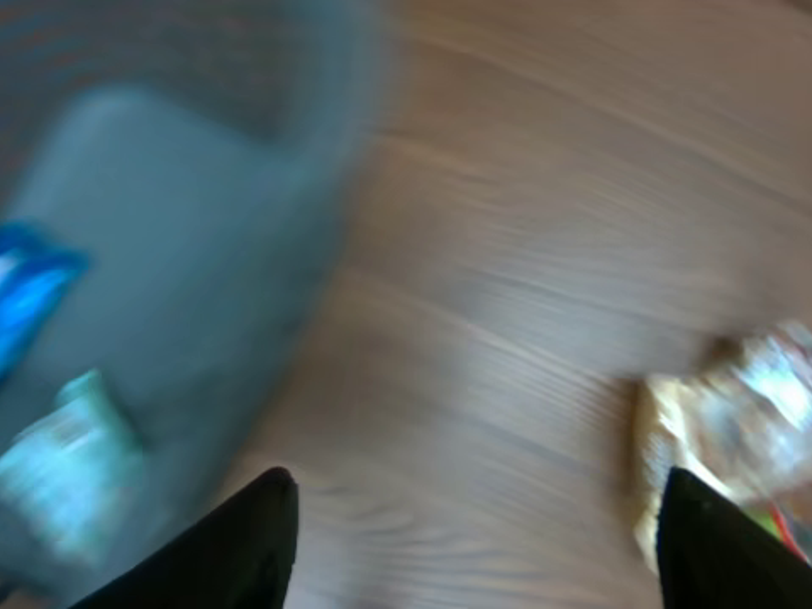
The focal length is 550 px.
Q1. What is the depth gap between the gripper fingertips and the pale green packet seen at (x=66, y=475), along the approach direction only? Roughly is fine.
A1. ~24 cm

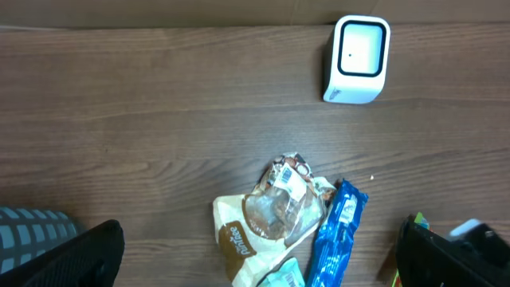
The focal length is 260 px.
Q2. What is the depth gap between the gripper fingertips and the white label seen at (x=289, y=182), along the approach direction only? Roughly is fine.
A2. ~26 cm

